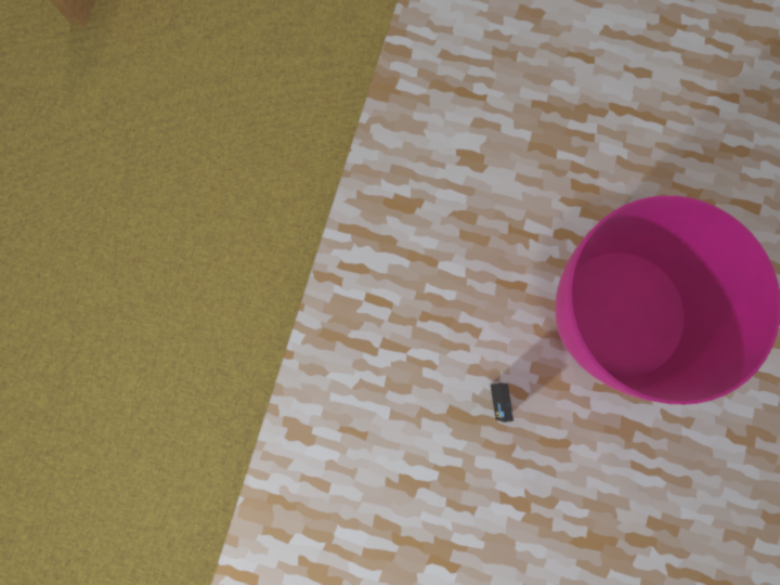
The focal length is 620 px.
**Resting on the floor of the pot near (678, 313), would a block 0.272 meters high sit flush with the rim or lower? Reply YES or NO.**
NO

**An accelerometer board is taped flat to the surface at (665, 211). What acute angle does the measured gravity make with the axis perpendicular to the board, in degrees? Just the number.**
84

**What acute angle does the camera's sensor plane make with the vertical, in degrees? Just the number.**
81

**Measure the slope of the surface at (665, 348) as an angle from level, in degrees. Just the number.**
0

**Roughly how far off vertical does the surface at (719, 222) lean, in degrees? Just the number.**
3

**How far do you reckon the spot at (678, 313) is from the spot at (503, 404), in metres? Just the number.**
0.254

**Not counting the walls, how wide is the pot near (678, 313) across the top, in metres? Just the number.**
0.201

